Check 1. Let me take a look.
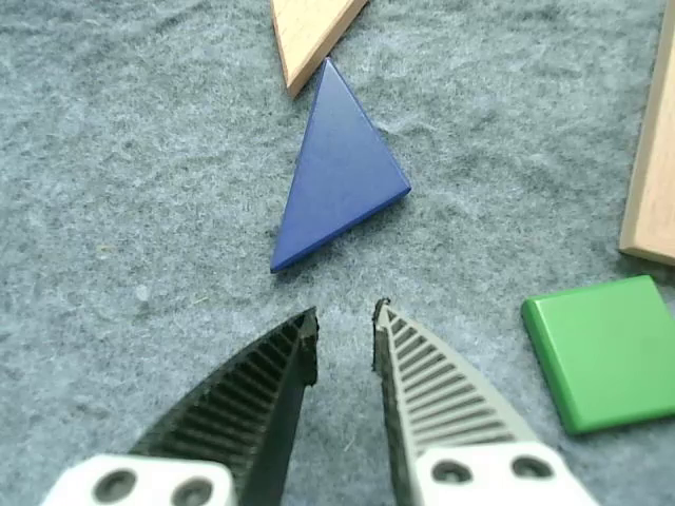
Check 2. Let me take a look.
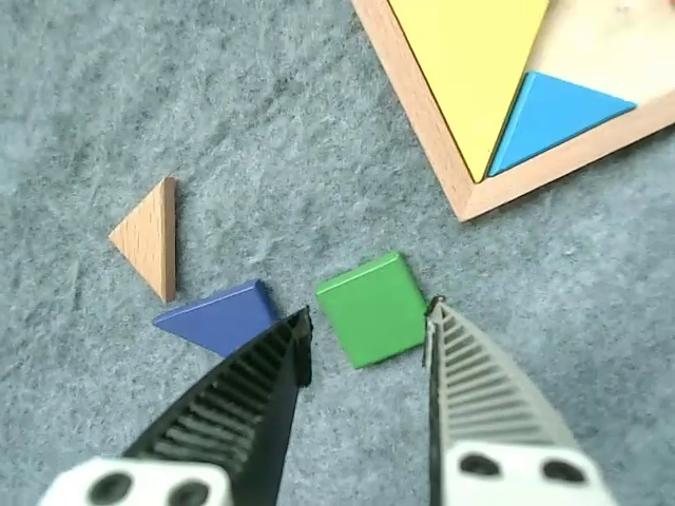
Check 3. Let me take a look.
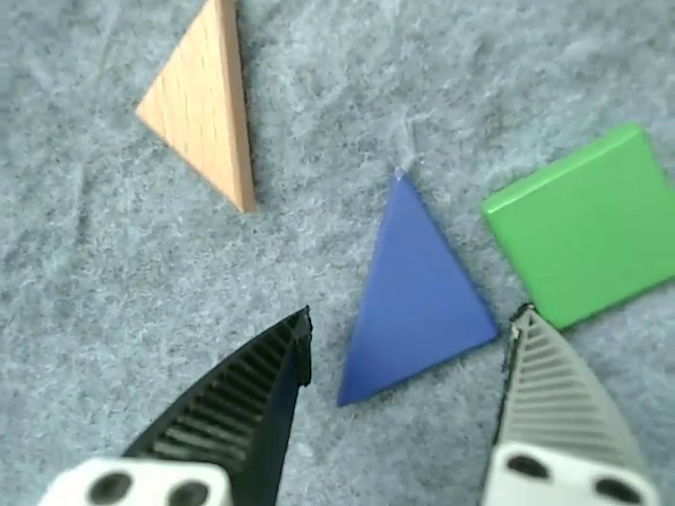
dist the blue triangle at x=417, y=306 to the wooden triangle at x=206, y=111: 7 centimetres
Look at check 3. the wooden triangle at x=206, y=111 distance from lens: 10 centimetres
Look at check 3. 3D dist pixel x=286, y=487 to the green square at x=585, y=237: 11 centimetres
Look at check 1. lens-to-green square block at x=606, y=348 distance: 12 centimetres
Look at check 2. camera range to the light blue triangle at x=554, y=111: 15 centimetres
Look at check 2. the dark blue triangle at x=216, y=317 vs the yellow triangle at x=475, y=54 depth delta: 4 centimetres
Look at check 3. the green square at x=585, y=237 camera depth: 10 centimetres
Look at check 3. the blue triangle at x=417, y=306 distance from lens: 12 centimetres
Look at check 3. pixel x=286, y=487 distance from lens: 15 centimetres
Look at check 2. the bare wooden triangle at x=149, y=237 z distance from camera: 18 centimetres
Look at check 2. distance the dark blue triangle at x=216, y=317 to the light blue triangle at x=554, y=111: 14 centimetres
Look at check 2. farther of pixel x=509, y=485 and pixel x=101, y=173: pixel x=101, y=173
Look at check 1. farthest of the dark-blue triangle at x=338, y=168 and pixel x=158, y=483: the dark-blue triangle at x=338, y=168
